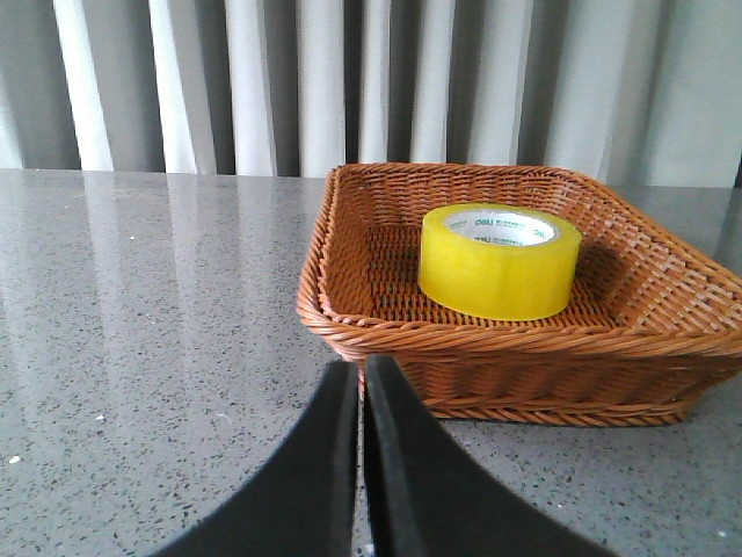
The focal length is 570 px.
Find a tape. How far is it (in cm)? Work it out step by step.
Position in the image: (495, 261)
Opposite edges: (420, 252), (574, 271)
Size in the image = √((574 - 420)² + (271 - 252)²) = 155 px
Actual size ≈ 10.6 cm
Distance from the camera = focal length × actual size / size in the image = 570 × 10.6 / 155 = 39.0 cm
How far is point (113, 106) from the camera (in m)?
0.74
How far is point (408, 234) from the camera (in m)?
0.53
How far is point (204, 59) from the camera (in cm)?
73.1
